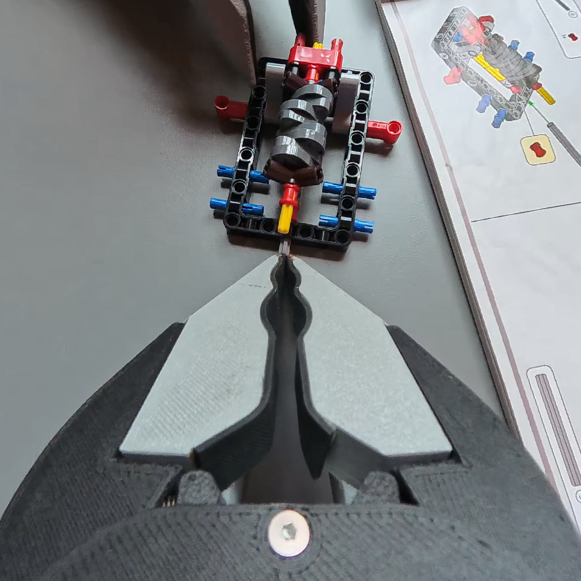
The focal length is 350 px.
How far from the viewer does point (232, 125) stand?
171mm

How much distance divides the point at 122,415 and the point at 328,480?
0.09 meters

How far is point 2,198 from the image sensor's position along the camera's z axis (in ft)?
0.53

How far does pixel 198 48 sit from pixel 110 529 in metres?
0.21

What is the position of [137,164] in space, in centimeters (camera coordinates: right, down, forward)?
(-7.3, -6.0, 16.6)

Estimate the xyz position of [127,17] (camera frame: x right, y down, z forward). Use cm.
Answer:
(-8.7, -14.6, 18.6)

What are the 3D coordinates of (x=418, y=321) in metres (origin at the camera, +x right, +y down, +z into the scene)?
(0.054, 0.013, 0.149)

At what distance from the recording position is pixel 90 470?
61mm

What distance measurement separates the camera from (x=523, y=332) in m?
0.14

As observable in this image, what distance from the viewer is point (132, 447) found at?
2.55 inches

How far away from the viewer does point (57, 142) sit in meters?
0.17

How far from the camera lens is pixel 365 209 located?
16.1 cm

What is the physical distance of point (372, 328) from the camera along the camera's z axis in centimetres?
9.5

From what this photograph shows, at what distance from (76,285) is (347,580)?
0.15 m

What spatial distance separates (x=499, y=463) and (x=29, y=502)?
0.08 metres

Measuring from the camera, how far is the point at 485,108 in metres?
0.17
